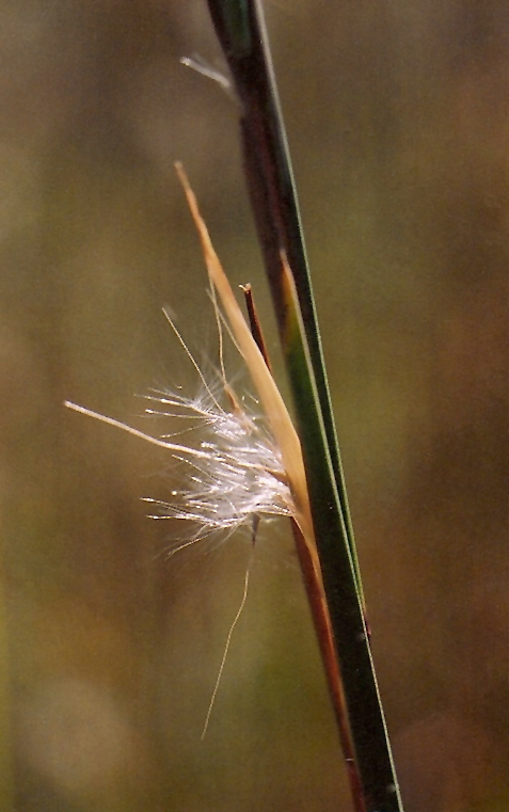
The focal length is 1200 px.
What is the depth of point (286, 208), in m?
0.088
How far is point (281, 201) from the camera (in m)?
0.088
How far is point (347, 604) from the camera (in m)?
0.091
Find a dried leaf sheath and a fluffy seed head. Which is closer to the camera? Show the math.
Dried leaf sheath: at (256, 372), depth ≈ 9.8 cm
Fluffy seed head: at (222, 465), depth ≈ 13.2 cm
Compare the depths: 9.8 < 13.2
Closer: dried leaf sheath
